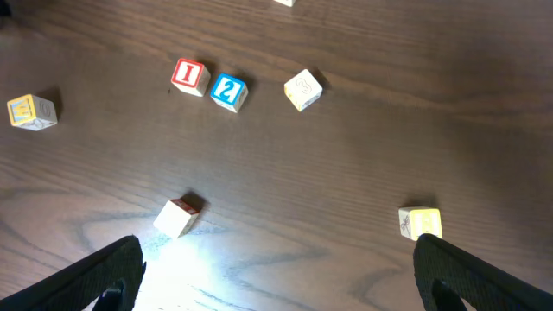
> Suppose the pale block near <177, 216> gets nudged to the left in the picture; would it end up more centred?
no
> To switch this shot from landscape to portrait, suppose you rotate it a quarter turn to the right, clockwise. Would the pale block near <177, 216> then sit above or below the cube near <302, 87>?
above
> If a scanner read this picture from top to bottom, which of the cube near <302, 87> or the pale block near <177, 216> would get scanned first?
the cube
